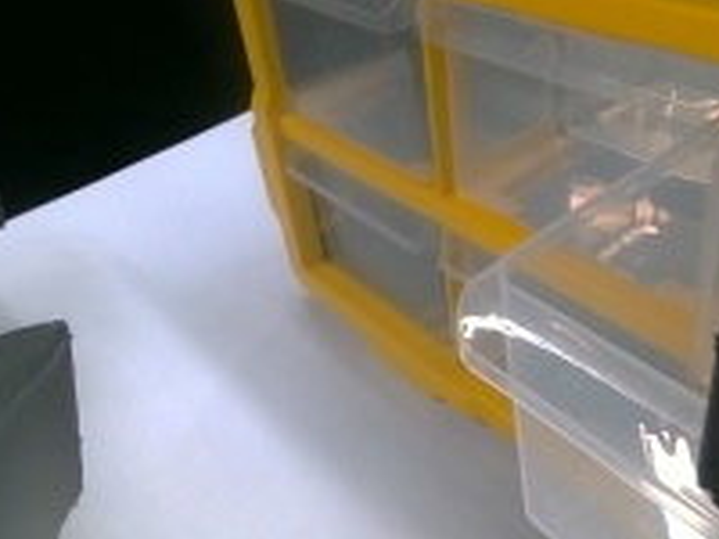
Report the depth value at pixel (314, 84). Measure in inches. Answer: 14.3 inches.
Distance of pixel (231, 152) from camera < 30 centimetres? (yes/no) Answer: No.
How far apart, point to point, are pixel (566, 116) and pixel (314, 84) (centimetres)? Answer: 15.1 centimetres.
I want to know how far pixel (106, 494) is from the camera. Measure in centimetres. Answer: 37.3 centimetres.
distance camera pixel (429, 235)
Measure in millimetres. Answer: 327 millimetres.
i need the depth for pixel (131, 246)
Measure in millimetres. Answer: 548 millimetres.
